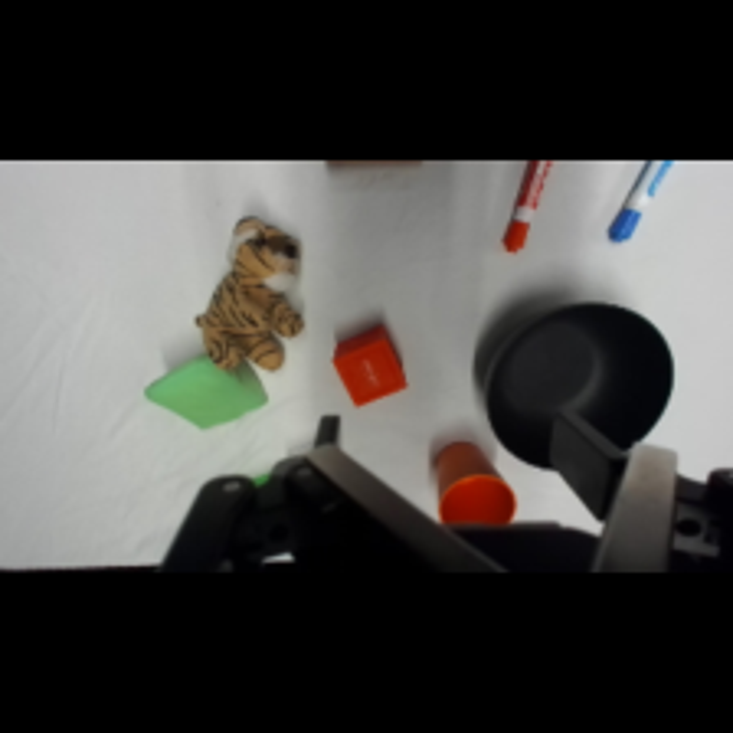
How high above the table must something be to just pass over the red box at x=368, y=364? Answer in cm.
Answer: roughly 5.1 centimetres
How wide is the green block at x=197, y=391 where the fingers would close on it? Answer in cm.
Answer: roughly 8.8 centimetres
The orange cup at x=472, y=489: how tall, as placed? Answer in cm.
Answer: roughly 8.2 centimetres
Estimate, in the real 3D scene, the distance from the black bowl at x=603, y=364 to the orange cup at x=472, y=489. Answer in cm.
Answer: roughly 19.7 centimetres
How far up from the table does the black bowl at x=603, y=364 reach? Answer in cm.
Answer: roughly 5.9 centimetres
